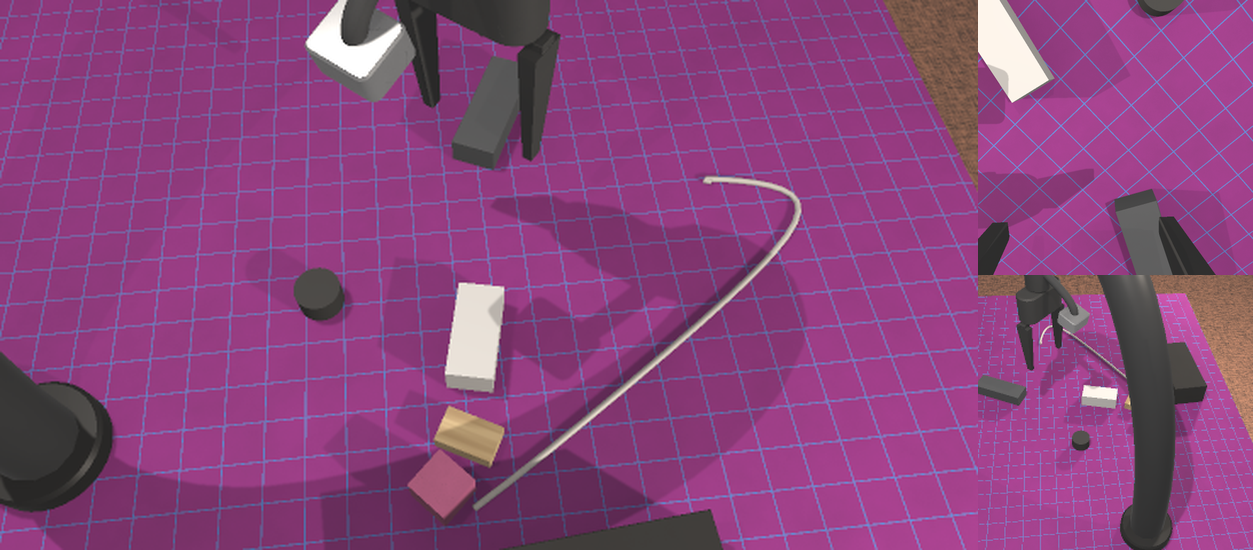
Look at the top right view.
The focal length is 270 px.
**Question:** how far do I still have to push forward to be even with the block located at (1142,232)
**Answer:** 3.6 inches

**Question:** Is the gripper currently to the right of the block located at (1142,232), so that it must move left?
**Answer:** no

